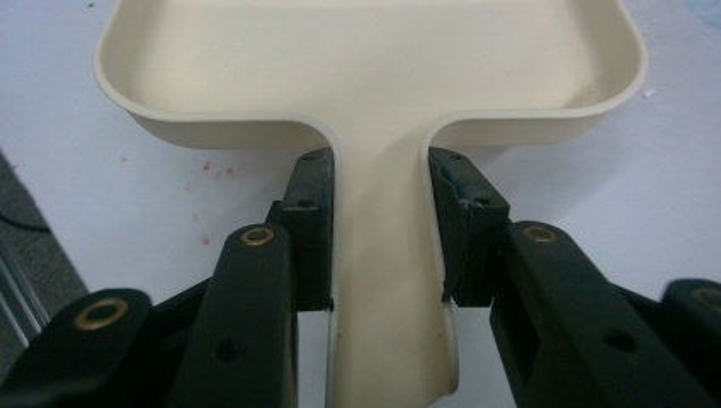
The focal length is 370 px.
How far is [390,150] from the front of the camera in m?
0.124

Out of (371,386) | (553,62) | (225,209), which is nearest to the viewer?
(371,386)

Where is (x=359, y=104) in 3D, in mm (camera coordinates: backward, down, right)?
(-137, -37, 0)

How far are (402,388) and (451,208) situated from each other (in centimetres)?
5.8

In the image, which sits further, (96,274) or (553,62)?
(96,274)

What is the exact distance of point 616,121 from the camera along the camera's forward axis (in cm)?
15.5

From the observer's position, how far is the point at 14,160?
0.575 feet

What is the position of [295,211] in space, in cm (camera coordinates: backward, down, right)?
(-7.4, 0.1, -1.3)

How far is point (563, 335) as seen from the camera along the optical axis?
0.053m

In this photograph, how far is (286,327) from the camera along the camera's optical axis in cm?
5.4

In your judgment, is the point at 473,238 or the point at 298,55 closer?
the point at 473,238

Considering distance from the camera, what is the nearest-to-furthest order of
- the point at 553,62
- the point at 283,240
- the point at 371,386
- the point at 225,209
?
1. the point at 283,240
2. the point at 371,386
3. the point at 553,62
4. the point at 225,209

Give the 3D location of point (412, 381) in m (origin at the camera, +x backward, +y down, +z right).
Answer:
(-0.106, 0.051, 0.015)

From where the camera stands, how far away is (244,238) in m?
0.071

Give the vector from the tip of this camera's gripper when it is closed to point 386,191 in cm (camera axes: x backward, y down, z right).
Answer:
(-0.9, 0.1, 0.4)

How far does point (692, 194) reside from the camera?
0.149 metres

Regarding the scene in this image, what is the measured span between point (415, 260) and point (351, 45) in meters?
0.093

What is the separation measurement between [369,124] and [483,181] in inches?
2.23

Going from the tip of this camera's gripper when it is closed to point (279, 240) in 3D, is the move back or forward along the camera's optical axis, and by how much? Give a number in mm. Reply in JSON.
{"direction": "back", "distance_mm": 37}

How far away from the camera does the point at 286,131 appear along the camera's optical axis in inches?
4.41

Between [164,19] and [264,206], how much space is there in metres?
0.087

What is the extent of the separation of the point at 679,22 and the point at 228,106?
193 mm

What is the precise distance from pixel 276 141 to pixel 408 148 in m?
0.044

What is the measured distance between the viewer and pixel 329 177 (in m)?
0.090

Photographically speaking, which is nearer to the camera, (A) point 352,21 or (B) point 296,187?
(B) point 296,187

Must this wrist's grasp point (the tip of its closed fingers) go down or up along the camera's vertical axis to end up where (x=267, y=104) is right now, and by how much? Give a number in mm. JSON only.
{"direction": "up", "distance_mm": 34}

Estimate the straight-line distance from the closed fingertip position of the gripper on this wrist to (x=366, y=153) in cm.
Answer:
2.1
